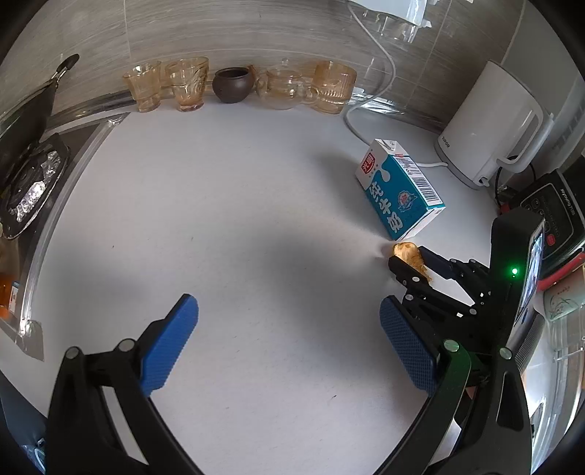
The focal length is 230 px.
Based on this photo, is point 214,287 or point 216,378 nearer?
point 216,378

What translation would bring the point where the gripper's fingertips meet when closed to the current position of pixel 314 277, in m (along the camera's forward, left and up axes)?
(0.078, -0.025, -0.002)

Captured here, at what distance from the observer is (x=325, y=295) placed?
0.658 ft

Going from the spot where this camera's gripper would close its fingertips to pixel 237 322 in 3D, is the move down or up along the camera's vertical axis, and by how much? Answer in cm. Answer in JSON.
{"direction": "down", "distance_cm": 3.7}

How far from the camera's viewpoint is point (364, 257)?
0.226m

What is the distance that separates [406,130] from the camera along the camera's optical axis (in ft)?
1.279

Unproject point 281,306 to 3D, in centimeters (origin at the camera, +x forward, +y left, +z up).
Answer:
(19.1, 0.6, -6.0)

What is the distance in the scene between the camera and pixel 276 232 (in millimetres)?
227

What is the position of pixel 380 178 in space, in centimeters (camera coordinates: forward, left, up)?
(23.7, -10.5, 6.9)

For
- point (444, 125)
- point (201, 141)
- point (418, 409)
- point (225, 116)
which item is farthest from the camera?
point (444, 125)

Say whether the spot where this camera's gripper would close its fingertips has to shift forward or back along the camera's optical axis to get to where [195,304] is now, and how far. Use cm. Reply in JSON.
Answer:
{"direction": "back", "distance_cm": 2.6}

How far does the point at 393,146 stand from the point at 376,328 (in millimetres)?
202

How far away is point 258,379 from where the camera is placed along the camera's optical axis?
0.157 metres

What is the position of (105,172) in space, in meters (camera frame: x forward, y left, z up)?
(0.238, 0.270, 0.097)

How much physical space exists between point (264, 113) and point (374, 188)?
22.4 centimetres

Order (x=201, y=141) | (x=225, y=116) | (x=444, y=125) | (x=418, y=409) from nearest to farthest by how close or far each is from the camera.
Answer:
1. (x=418, y=409)
2. (x=201, y=141)
3. (x=225, y=116)
4. (x=444, y=125)

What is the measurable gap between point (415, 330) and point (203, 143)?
0.317 metres

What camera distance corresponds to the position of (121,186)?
0.751ft

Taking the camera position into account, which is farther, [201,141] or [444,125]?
[444,125]

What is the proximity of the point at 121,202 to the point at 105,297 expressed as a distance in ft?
0.388

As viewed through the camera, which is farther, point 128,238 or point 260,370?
point 128,238

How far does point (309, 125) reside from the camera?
0.333 m

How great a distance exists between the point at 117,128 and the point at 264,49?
307 mm

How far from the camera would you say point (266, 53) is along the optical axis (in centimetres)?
30.4

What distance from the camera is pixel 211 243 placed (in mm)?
210

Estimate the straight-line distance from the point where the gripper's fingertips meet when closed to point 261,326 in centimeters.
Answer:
6.8

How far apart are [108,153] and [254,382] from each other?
38.1 centimetres
